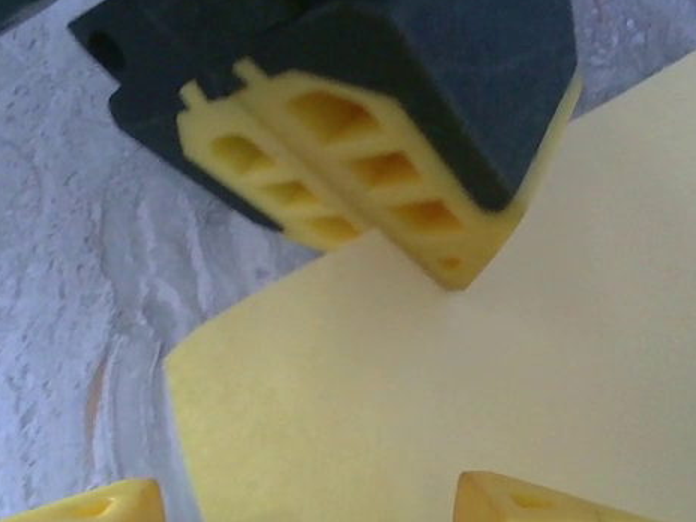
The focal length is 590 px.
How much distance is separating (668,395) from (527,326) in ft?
0.111

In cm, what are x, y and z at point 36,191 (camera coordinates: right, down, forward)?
(-7.6, -1.7, 13.8)

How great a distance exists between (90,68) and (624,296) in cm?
14.9

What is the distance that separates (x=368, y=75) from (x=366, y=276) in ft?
0.248

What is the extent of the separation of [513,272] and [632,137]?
2.24 inches

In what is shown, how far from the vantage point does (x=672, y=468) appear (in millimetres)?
127

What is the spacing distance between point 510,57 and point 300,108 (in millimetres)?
27

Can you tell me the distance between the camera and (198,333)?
12.6cm

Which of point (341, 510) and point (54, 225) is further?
point (54, 225)

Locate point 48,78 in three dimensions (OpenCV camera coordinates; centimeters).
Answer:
(-8.1, -4.9, 15.3)

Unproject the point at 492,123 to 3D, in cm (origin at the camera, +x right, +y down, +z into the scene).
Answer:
(1.7, -1.7, 7.3)

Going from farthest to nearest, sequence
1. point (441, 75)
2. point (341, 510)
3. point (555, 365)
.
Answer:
point (555, 365)
point (341, 510)
point (441, 75)

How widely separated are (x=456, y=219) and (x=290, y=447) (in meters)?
0.058

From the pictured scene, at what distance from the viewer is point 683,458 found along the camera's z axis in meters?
0.128

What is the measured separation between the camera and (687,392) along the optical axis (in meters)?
0.135

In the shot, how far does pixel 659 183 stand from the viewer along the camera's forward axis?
0.160m

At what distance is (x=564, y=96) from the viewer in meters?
0.092

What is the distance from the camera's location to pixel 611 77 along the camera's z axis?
0.174 metres

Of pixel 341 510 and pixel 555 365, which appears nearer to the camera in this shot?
pixel 341 510

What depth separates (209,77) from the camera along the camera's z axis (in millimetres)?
72

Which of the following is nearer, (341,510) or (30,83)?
(341,510)

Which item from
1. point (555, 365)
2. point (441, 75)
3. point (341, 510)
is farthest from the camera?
point (555, 365)

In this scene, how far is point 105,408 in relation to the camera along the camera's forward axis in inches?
4.66
